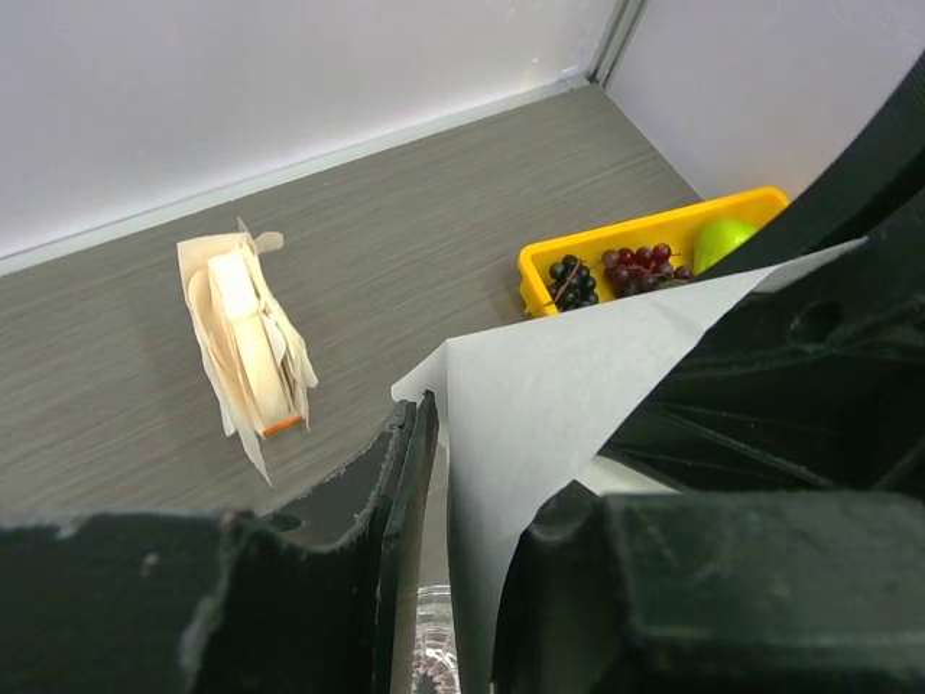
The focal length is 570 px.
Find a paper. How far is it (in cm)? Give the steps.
Pixel: (255, 354)
Endpoints: (204, 364), (302, 340)
Size in pixels = sqrt((302 - 204)^2 + (364 - 340)^2) = 101 px
True size: about 7.3 cm
Distance from the camera = focal length * true size / size in pixels = 570 * 7.3 / 101 = 41.2 cm
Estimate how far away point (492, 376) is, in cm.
12.0
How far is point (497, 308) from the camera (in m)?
0.62
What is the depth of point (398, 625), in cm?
7.4
